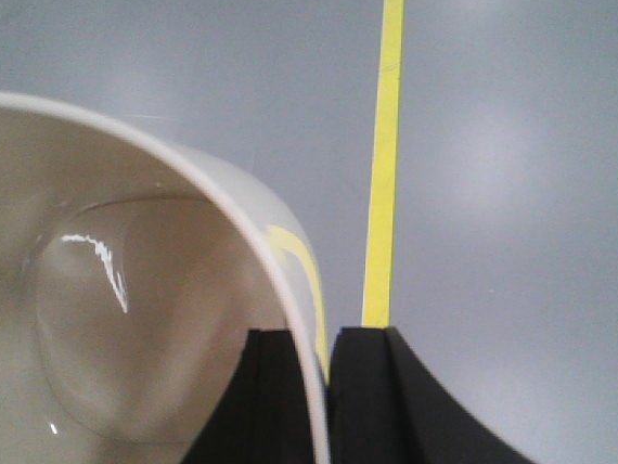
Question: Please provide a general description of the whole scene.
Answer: A glossy, pale, rounded vessel with an open top occupies the left side of the view, close to the camera. Behind it lies a smooth grey surface marked with a straight stripe, and parts of a gripper are visible along the bottom edge.

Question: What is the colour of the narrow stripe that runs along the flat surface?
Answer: The narrow stripe is yellow.

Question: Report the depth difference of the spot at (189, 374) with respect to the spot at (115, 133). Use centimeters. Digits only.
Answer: 6.3

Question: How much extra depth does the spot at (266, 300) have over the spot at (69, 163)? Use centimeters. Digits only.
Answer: 3.3

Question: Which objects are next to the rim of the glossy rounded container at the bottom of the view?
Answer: The dark gripper fingers are next to the rim of the container.

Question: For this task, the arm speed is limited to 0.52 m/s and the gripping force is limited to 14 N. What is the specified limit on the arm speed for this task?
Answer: The arm speed is limited to 0.52 m/s.

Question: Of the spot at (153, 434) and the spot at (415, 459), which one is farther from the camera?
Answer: spot at (153, 434)

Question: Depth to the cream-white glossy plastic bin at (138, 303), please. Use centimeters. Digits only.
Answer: 18.7

